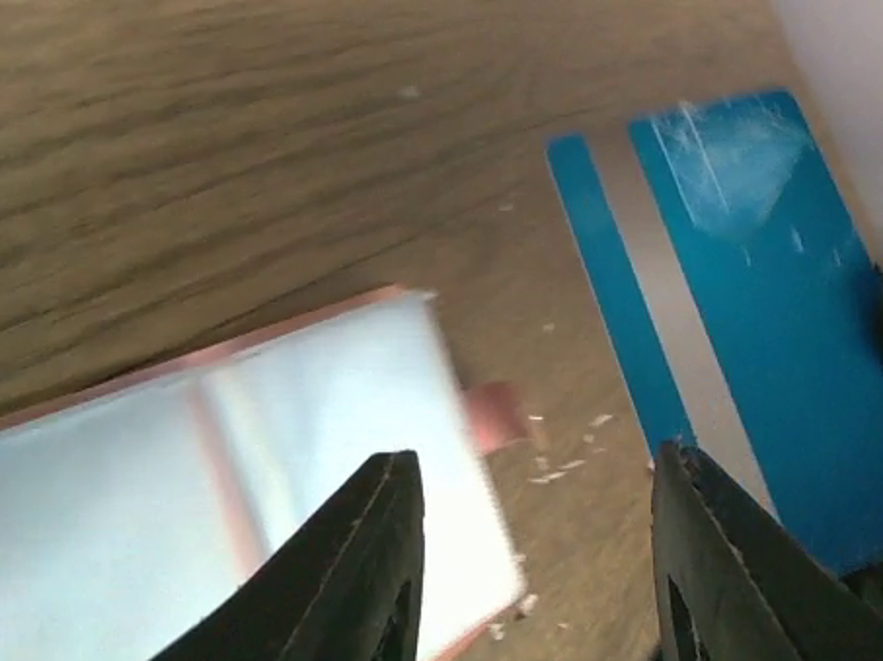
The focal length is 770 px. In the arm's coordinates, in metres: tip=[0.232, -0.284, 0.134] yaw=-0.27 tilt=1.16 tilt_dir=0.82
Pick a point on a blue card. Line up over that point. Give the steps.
Blue card: pixel (735, 283)
Spot straight below the gripper: (159, 559)
Error right in the image ~ 0.042 m
Error up in the image ~ 0.039 m
Image right, in the arm's axes = (cos(yaw), sin(yaw)) = (cos(-0.27), sin(-0.27)) = (0.964, -0.267)
Image up, in the arm's axes = (-sin(yaw), cos(yaw)) = (0.267, 0.964)
Move = error right * image right + error up * image up = 0.042 * (0.964, -0.267) + 0.039 * (0.267, 0.964) = (0.051, 0.026) m
New position = tip + move = (0.232, -0.284) + (0.051, 0.026) = (0.283, -0.258) m
Distance to move = sqrt(0.051**2 + 0.026**2) = 0.057 m
Lined up before moving (within 0.02 m)? 0.057 >= 0.02, so no
